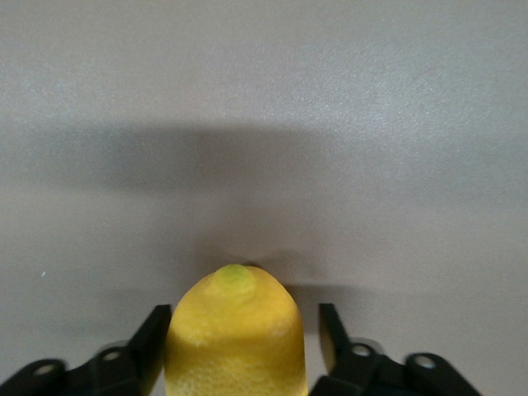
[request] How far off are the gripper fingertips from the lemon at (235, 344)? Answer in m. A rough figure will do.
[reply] 0.04 meters
